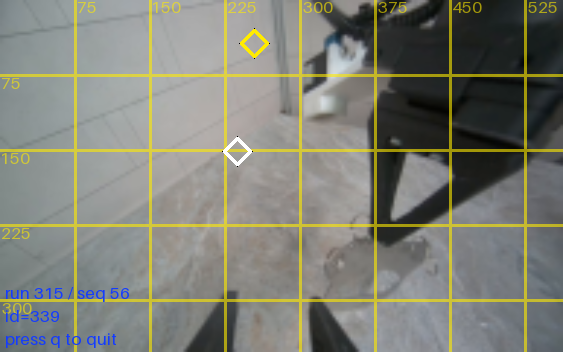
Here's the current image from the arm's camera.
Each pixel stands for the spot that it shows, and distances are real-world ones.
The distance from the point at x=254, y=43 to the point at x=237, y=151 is 12.8 in.
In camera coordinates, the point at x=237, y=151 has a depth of 23.7 in.
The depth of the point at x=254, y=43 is 24.3 in.
